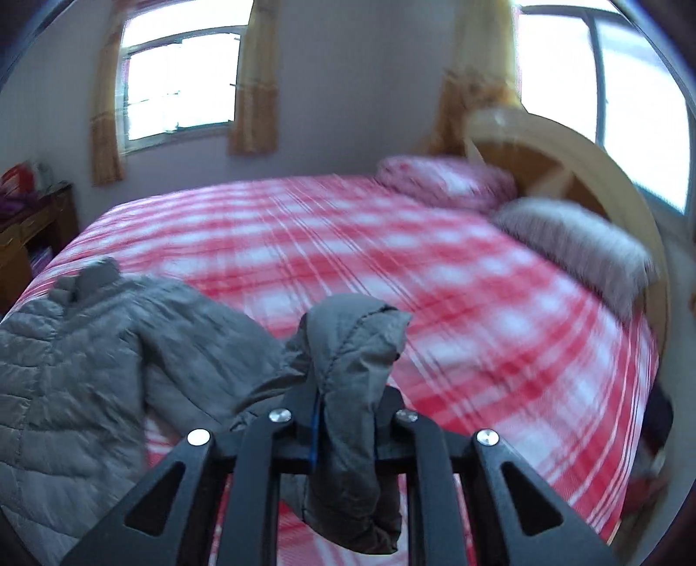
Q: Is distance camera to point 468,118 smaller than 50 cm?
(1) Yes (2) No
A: 2
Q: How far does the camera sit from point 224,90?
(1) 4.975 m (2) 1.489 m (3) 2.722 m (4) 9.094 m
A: 2
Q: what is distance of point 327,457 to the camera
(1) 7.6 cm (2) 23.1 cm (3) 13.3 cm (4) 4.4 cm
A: 1
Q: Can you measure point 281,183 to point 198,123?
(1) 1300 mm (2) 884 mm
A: 1
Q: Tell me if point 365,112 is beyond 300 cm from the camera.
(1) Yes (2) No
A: 2
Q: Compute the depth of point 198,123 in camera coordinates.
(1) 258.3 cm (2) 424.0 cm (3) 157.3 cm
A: 3
